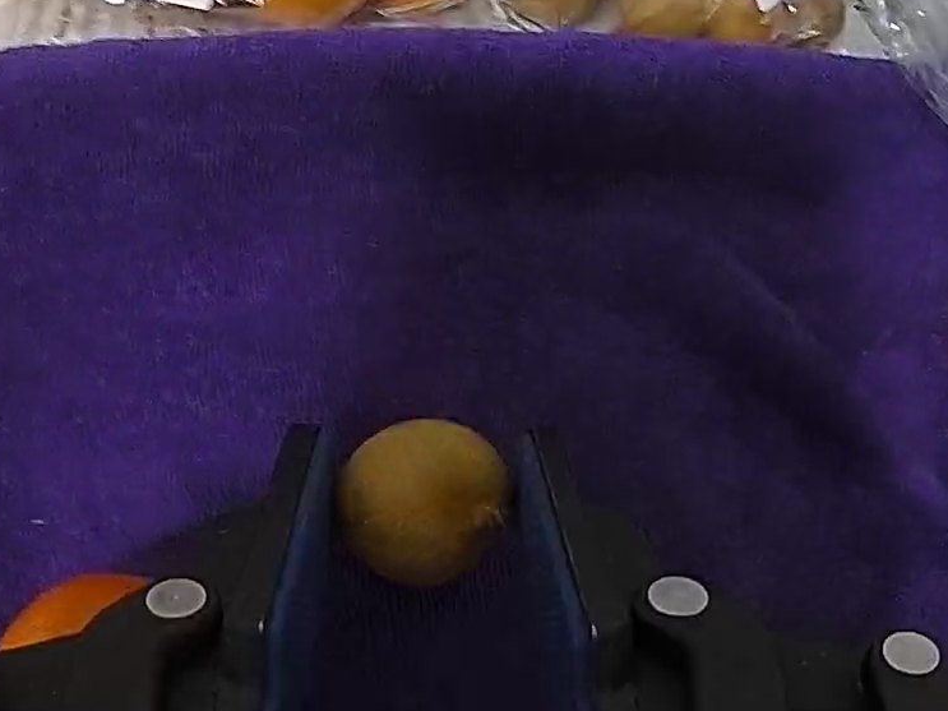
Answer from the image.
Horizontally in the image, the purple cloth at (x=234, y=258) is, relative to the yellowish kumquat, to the left.
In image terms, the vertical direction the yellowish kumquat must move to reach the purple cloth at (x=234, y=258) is up.
